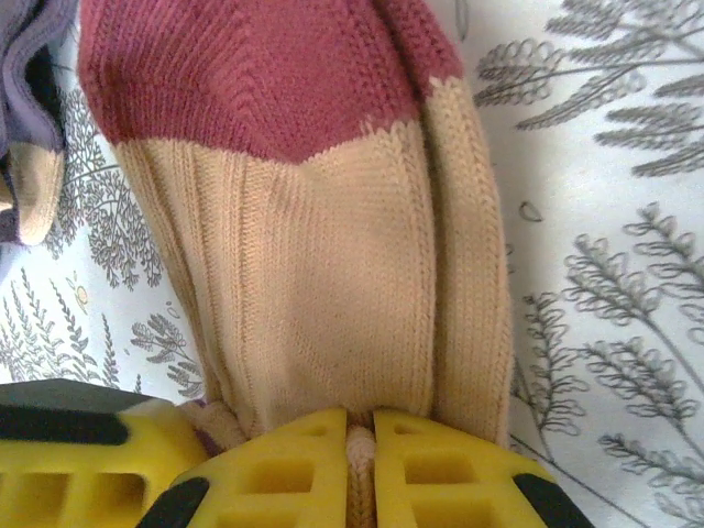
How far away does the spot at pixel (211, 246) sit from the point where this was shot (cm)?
Estimated at 11 cm.

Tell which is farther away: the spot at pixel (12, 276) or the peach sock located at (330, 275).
The spot at pixel (12, 276) is farther.

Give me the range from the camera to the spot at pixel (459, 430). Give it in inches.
Maybe 3 in.

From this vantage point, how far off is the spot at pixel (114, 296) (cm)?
Somewhere near 16 cm.

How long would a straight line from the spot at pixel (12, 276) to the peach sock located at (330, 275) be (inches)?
Estimated: 8 in.

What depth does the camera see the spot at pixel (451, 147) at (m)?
Maybe 0.07 m.

